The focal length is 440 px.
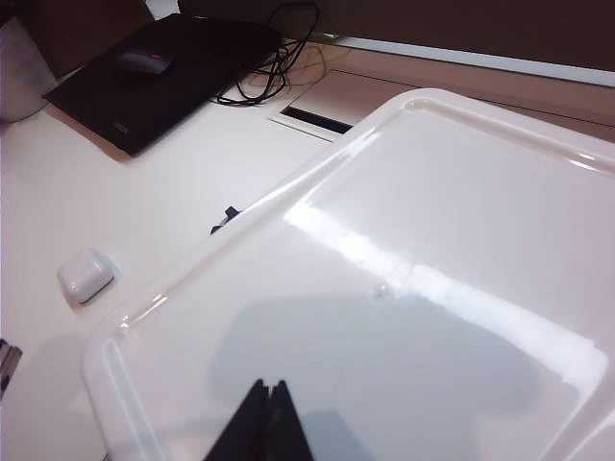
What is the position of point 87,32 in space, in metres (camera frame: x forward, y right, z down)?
(0.822, -0.422, -0.369)

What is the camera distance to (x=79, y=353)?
36.7 centimetres

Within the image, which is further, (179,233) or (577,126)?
(179,233)

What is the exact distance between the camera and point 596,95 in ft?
1.222

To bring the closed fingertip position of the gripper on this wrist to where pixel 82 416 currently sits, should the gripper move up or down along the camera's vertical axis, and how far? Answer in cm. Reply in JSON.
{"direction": "down", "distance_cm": 10.2}

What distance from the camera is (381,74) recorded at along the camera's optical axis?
50.3cm

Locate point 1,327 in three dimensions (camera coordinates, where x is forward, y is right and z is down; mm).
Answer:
(420, -299, 94)

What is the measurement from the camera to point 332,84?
1.713 feet

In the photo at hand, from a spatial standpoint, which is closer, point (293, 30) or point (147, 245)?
point (147, 245)

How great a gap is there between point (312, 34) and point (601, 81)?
353 mm

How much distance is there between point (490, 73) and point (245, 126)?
0.273 m

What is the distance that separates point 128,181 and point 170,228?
127 mm

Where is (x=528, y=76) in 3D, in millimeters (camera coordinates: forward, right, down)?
(418, 206, -145)

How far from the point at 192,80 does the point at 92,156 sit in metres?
0.170

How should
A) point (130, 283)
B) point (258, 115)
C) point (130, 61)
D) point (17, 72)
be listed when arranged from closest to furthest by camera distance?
1. point (130, 283)
2. point (258, 115)
3. point (130, 61)
4. point (17, 72)

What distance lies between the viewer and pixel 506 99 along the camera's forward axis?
40.6 cm

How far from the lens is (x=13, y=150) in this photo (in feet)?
2.272

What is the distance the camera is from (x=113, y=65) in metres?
0.714

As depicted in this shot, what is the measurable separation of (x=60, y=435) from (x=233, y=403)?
0.189m

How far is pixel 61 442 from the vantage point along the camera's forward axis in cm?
31.6

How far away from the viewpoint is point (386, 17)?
0.477m

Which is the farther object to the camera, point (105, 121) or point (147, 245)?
point (105, 121)

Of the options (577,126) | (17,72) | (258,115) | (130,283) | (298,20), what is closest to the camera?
(577,126)

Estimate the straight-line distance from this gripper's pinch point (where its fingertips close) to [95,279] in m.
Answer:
0.359

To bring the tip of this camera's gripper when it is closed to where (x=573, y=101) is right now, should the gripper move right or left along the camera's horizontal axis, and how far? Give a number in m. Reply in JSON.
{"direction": "right", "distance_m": 0.233}

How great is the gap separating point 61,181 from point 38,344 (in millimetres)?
264

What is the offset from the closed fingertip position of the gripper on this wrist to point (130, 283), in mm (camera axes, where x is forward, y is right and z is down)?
(307, -159, 13)
